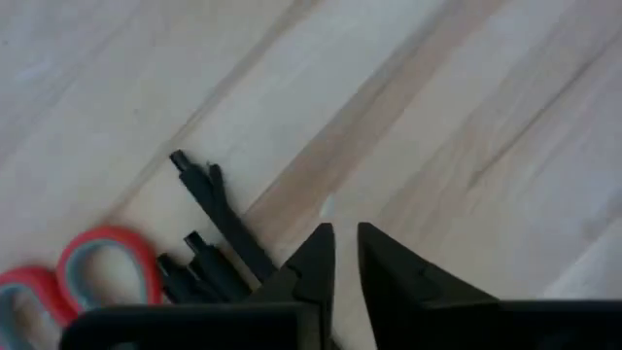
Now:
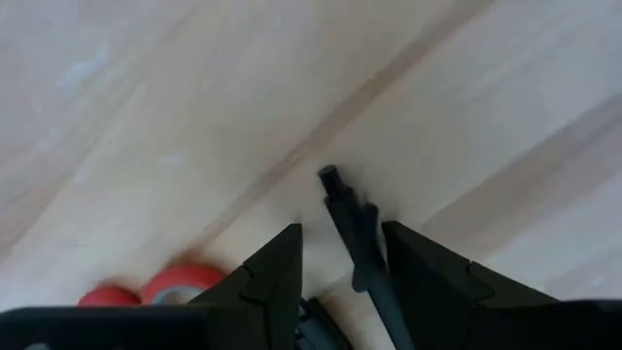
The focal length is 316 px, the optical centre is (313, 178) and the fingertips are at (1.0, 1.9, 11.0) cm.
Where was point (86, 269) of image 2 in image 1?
[8, 250]
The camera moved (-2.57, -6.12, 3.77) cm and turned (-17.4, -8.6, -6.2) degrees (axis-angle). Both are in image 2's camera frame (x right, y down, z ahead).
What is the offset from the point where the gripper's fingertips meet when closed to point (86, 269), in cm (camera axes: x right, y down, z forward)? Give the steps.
Same point in image 1: (8, 250)
Lens distortion: small
Without the rotation = (8, 250) rotated by (17.4, 8.6, 6.2) degrees = (90, 123)
Shift in y = 123 - 269 = -146 px
Pixels from centre = 123 - 178 = -55 px
Depth = (focal length × move down - pixels from centre × move ahead) / shift = (316 × (-6.12) - (-55) × 3.77) / (-146) = (-1933.92 - (-207.35)) / (-146) = -1726.57 / (-146) = 11.8 cm
Right of the camera ≈ -8.6 cm
Down from the camera ≈ 3.5 cm
From the fingertips = (right, down, depth) - fingertips = (-8.6, 3.5, 11.8) - (1.0, 1.9, 11.0) = (-9.6, 1.6, 0.8) cm
Between the fingers? no
